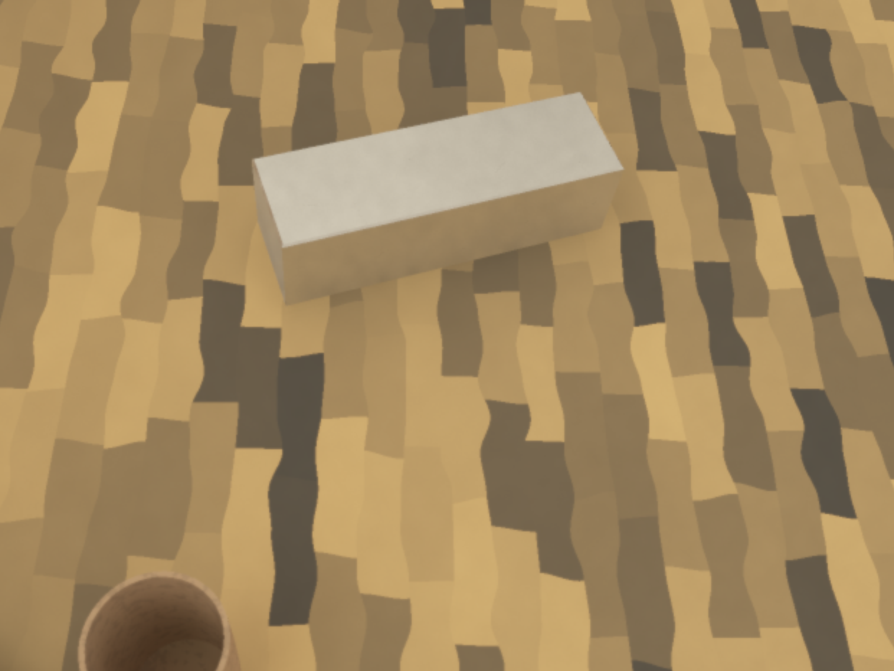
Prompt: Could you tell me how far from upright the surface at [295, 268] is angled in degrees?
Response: 0 degrees

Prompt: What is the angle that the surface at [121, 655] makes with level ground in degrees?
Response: 88 degrees

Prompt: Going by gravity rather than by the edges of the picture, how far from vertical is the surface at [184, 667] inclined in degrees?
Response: 90 degrees

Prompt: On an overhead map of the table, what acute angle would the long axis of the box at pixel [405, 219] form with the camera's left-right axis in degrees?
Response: 20 degrees

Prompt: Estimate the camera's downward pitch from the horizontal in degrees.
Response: 59 degrees

